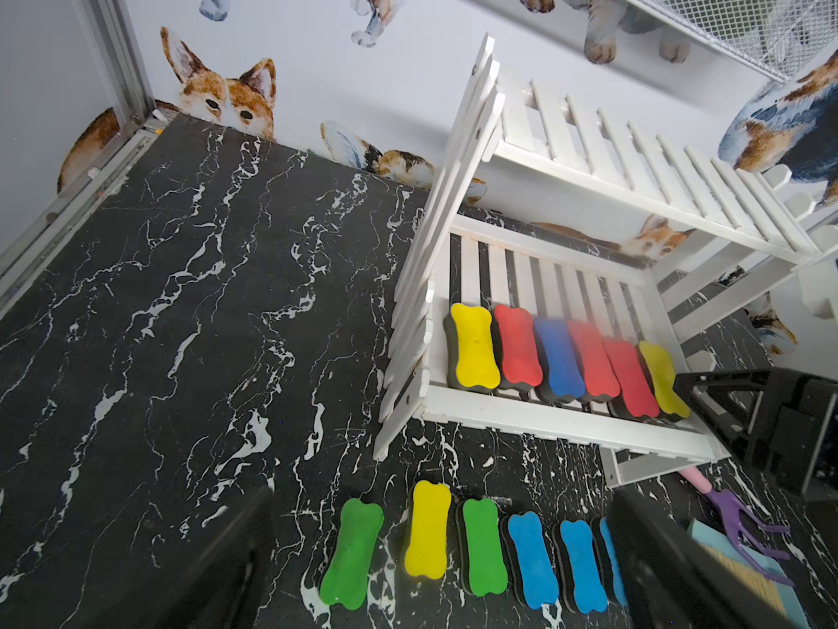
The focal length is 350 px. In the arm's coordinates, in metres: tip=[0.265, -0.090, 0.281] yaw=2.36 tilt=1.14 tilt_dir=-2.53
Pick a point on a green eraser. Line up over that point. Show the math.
Green eraser: at (346, 579)
Going straight down, the gripper lands at: (338, 560)
Error right in the picture ≈ 0.008 m
Error up in the picture ≈ -0.012 m
Picture right, in the arm's axes = (cos(yaw), sin(yaw)) = (cos(2.36), sin(2.36)) = (-0.710, 0.704)
Picture up, in the arm's axes = (-sin(yaw), cos(yaw)) = (-0.704, -0.710)
Move = error right × picture right + error up × picture up = 0.008 × (-0.710, 0.704) + (-0.012) × (-0.704, -0.710) = (0.003, 0.014) m
Target = tip + move = (0.265, -0.090) + (0.003, 0.014) = (0.268, -0.076) m
Distance to move = √(0.003² + 0.014²) = 0.014 m
Lined up before moving (within 0.02 m)? 0.014 < 0.02, so yes
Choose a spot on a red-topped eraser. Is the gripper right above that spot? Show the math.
Red-topped eraser: at (514, 320)
Going straight down, the gripper lands at: (338, 560)
Error right in the picture ≈ 0.109 m
Error up in the picture ≈ 0.160 m
Picture right, in the arm's axes = (cos(yaw), sin(yaw)) = (cos(2.36), sin(2.36)) = (-0.710, 0.704)
Picture up, in the arm's axes = (-sin(yaw), cos(yaw)) = (-0.704, -0.710)
Move = error right × picture right + error up × picture up = 0.109 × (-0.710, 0.704) + 0.160 × (-0.704, -0.710) = (-0.190, -0.037) m
Target = tip + move = (0.265, -0.090) + (-0.190, -0.037) = (0.075, -0.127) m
Distance to move = √((-0.190)² + (-0.037)²) = 0.194 m
Lined up (within 0.02 m)? 0.194 ≥ 0.02, so no
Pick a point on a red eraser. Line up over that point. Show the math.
Red eraser: at (639, 400)
Going straight down, the gripper lands at: (338, 560)
Error right in the picture ≈ 0.225 m
Error up in the picture ≈ 0.105 m
Picture right, in the arm's axes = (cos(yaw), sin(yaw)) = (cos(2.36), sin(2.36)) = (-0.710, 0.704)
Picture up, in the arm's axes = (-sin(yaw), cos(yaw)) = (-0.704, -0.710)
Move = error right × picture right + error up × picture up = 0.225 × (-0.710, 0.704) + 0.105 × (-0.704, -0.710) = (-0.234, 0.084) m
Target = tip + move = (0.265, -0.090) + (-0.234, 0.084) = (0.031, -0.006) m
Distance to move = √((-0.234)² + 0.084²) = 0.249 m
Lined up before moving (within 0.02 m)? 0.249 ≥ 0.02, so no
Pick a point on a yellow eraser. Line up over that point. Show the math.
Yellow eraser: at (426, 560)
Going straight down, the gripper lands at: (338, 560)
Error right in the picture ≈ 0.076 m
Error up in the picture ≈ 0.000 m
Picture right, in the arm's axes = (cos(yaw), sin(yaw)) = (cos(2.36), sin(2.36)) = (-0.710, 0.704)
Picture up, in the arm's axes = (-sin(yaw), cos(yaw)) = (-0.704, -0.710)
Move = error right × picture right + error up × picture up = 0.076 × (-0.710, 0.704) + 0.000 × (-0.704, -0.710) = (-0.054, 0.054) m
Target = tip + move = (0.265, -0.090) + (-0.054, 0.054) = (0.211, -0.036) m
Distance to move = √((-0.054)² + 0.054²) = 0.076 m
Lined up before moving (within 0.02 m)? 0.076 ≥ 0.02, so no
